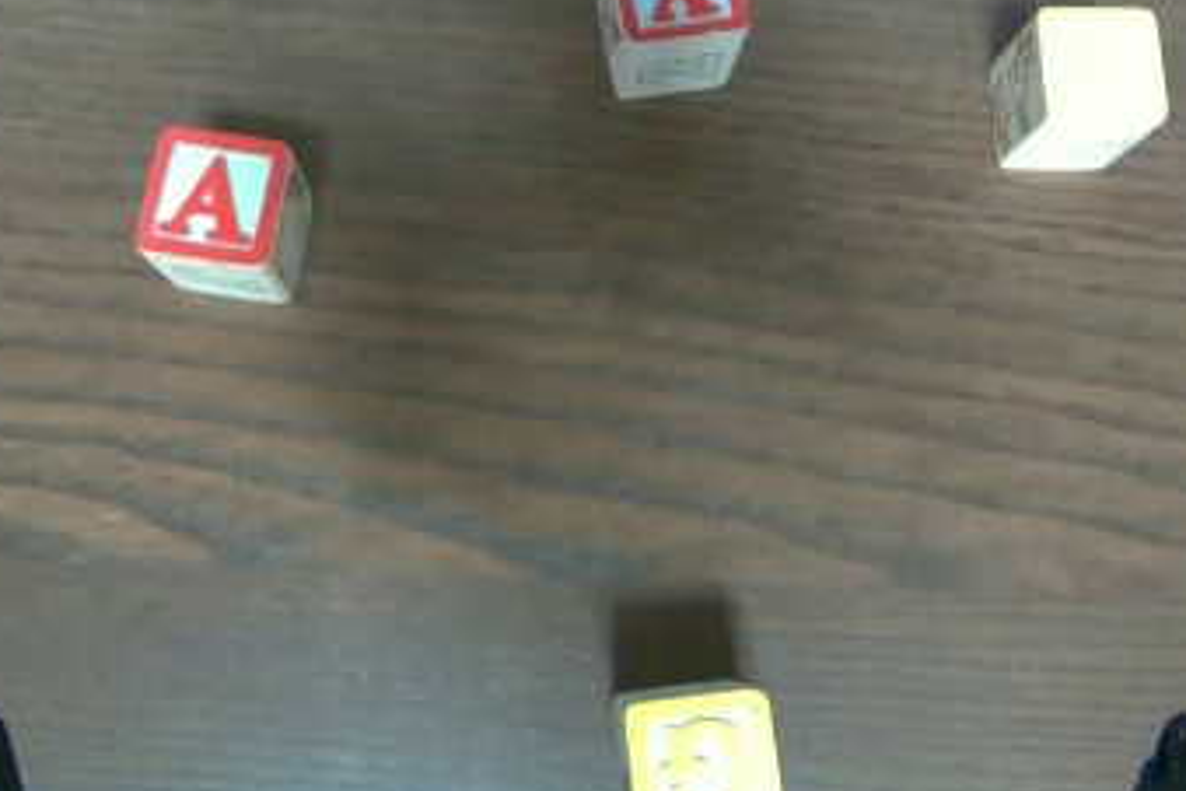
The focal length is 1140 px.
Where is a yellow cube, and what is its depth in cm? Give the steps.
Location: (690, 729)
Edge pixels: (632, 778), (774, 757)
Size in the image = sqrt((774 - 632)^2 + (778 - 757)^2) = 144 px
Real size ≈ 2.9 cm
Distance = focal length * real size / size in the image = 1140 * 2.9 / 144 = 23.0 cm
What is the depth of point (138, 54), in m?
0.29
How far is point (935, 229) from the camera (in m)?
0.29
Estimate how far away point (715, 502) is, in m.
0.27
